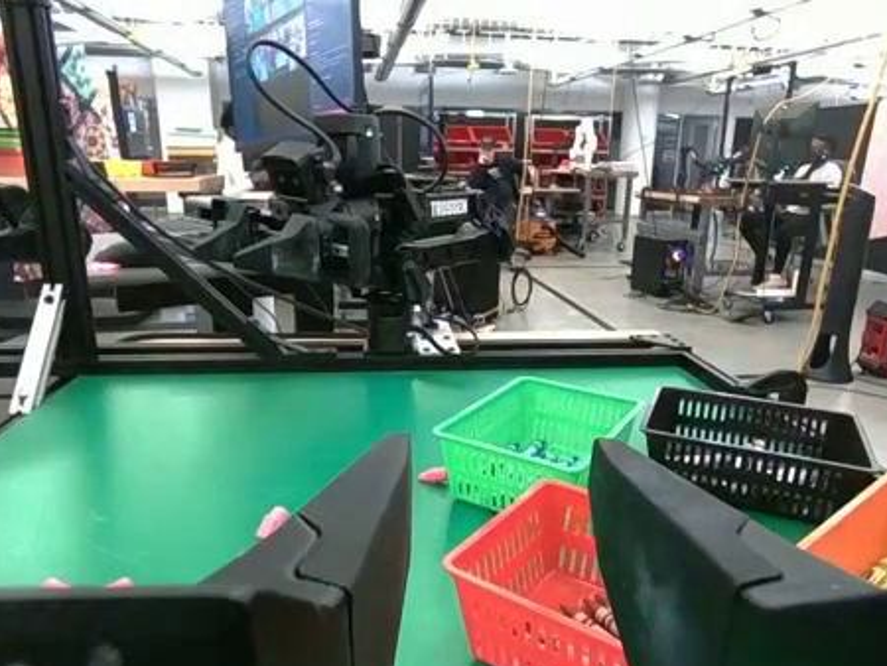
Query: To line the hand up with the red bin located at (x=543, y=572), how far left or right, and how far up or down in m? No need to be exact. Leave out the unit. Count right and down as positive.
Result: +0.06, +0.23
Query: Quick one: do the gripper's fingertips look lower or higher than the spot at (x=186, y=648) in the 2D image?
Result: higher
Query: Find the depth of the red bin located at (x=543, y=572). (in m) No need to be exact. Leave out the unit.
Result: 0.43
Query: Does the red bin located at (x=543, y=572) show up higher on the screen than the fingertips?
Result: no
